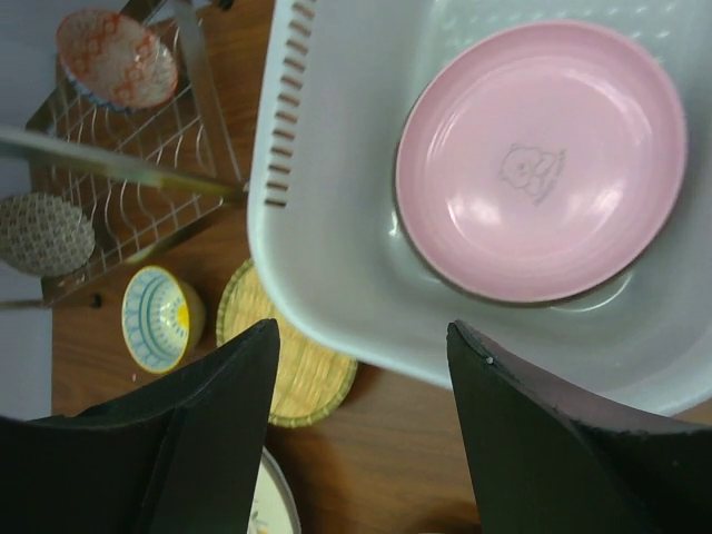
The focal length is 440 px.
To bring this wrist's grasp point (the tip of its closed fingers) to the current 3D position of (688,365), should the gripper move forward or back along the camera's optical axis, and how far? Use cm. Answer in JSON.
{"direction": "forward", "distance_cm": 4.7}

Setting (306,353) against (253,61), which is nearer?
(306,353)

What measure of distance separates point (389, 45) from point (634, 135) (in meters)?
0.197

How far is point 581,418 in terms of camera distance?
0.068 m

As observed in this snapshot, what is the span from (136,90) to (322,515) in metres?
0.510

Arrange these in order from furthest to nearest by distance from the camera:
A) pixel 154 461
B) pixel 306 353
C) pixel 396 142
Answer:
pixel 306 353 → pixel 396 142 → pixel 154 461

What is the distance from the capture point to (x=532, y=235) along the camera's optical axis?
0.338 meters

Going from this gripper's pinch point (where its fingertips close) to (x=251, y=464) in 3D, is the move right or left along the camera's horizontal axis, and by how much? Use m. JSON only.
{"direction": "left", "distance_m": 0.028}

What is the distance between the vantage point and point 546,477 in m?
0.067

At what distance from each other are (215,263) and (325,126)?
0.268 m

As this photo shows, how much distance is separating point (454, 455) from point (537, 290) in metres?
0.172

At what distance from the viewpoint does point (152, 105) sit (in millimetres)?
484

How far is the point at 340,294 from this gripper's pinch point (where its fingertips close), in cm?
17.6

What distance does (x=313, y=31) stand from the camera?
0.972ft

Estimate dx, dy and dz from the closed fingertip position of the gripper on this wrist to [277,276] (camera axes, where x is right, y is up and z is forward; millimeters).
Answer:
(-58, 16, 149)

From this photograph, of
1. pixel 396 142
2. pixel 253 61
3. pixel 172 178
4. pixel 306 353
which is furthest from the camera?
pixel 253 61

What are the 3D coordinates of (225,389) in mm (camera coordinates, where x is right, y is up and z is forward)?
(-30, -25, 93)

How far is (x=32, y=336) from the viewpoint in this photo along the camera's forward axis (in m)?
0.705

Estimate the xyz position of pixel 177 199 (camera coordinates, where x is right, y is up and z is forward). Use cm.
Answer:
(-22.5, 8.9, 52.2)

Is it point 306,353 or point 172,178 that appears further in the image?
point 306,353

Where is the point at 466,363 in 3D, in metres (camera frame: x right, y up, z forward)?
(0.028, -0.025, 0.121)

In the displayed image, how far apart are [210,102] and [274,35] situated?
0.610ft

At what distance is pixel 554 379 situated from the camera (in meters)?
0.092

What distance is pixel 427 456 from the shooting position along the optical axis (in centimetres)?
40.2

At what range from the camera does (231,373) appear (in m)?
0.097

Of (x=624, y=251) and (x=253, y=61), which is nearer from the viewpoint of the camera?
(x=624, y=251)

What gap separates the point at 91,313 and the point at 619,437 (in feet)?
2.471
